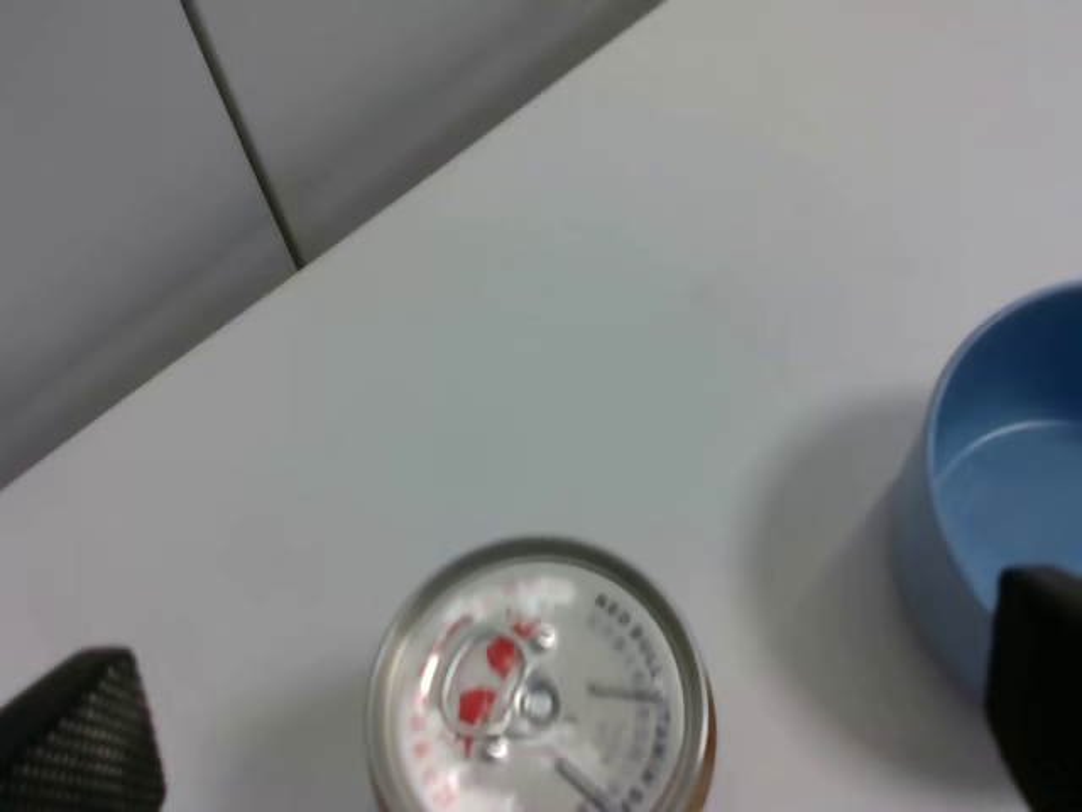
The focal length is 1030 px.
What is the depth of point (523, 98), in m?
0.454
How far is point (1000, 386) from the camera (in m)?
0.277
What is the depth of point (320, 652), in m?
0.274
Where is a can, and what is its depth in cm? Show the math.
Pixel: (538, 684)
Endpoints: (372, 674), (705, 674)
Span in the image = 705 - 372 = 333 px
Actual span ≈ 5.7 cm
Depth = focal length · actual span / span in the image = 1030 · 5.7 / 333 = 17.6 cm
